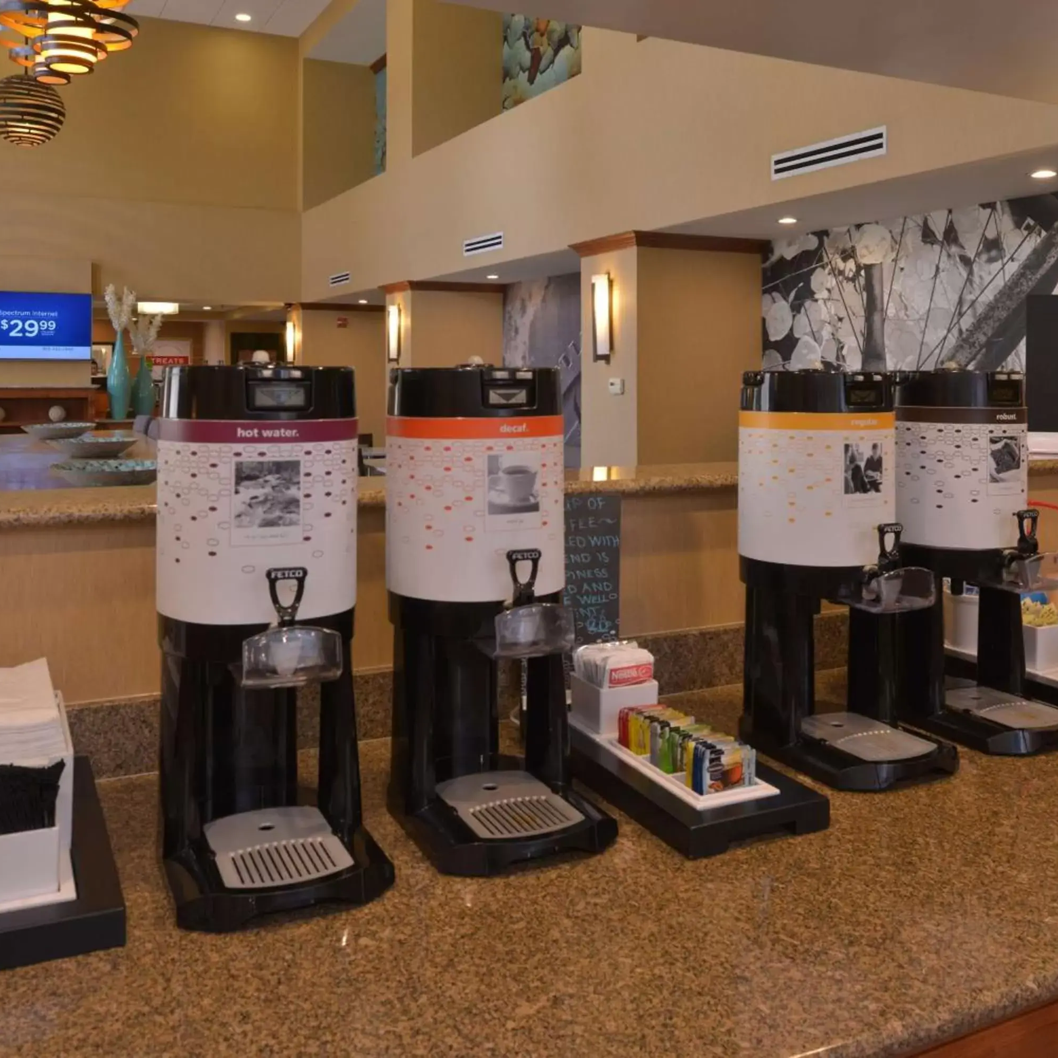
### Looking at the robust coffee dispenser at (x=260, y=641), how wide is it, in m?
0.22

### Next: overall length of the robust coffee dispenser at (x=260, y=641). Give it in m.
0.65

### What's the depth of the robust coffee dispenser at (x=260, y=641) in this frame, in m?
1.64

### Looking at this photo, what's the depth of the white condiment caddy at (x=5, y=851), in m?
1.57

